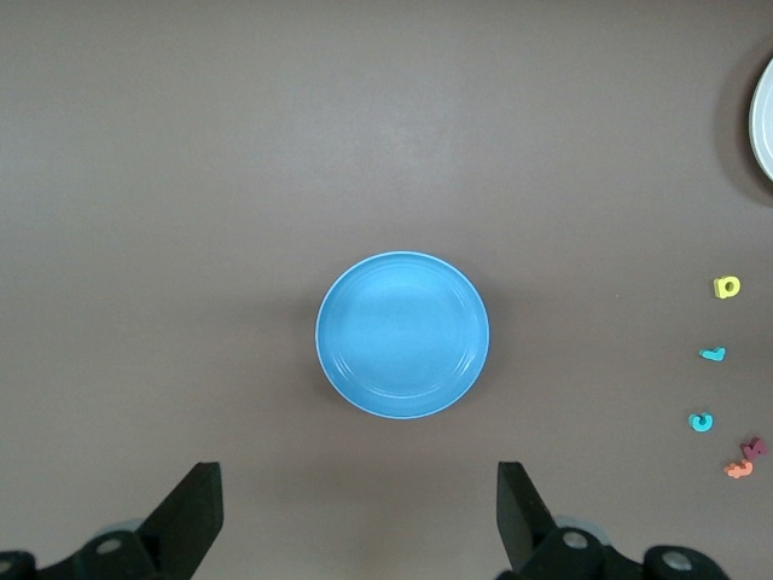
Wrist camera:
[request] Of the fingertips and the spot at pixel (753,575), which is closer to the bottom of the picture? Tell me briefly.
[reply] The spot at pixel (753,575) is closer to the bottom edge than the fingertips.
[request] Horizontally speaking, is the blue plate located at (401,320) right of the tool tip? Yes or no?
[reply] Yes.
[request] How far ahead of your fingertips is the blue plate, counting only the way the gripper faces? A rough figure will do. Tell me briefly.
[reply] About 39 centimetres along the axis.
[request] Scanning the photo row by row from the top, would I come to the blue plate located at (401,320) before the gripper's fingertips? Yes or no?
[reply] Yes.
